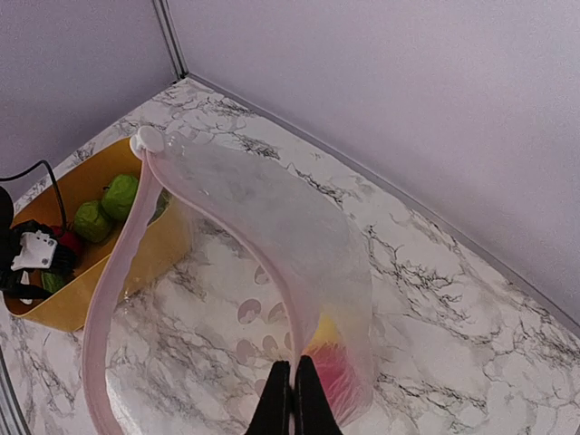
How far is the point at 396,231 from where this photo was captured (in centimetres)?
44.4

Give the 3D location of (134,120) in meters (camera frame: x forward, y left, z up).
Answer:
(0.685, 0.363, 0.233)

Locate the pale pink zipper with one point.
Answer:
(116,272)

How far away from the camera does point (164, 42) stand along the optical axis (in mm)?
747

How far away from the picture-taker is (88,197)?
1.574 feet

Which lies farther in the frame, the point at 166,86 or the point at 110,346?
the point at 166,86

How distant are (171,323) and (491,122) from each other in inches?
19.09

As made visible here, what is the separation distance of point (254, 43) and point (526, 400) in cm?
73.6

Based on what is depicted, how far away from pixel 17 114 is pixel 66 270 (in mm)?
534

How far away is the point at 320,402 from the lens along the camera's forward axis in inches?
2.69

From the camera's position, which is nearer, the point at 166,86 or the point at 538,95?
the point at 538,95

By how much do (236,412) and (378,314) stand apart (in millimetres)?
217

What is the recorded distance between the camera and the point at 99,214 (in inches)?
17.61

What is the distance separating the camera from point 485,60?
0.259 meters

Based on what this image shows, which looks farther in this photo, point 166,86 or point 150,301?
point 166,86

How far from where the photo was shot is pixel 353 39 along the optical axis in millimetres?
377

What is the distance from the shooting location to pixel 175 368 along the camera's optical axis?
0.358m

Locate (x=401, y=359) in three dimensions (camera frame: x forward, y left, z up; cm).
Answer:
(34.0, -14.7, -17.9)
